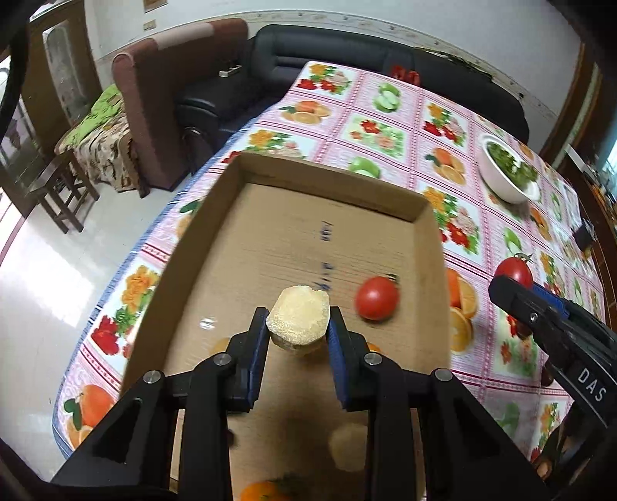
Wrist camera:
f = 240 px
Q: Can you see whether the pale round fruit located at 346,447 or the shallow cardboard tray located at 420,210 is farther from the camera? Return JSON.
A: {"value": "shallow cardboard tray"}
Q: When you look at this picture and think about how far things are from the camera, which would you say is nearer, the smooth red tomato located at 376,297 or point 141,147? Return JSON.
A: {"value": "smooth red tomato located at 376,297"}
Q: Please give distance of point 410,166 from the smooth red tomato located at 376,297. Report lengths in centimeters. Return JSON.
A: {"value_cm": 22.7}
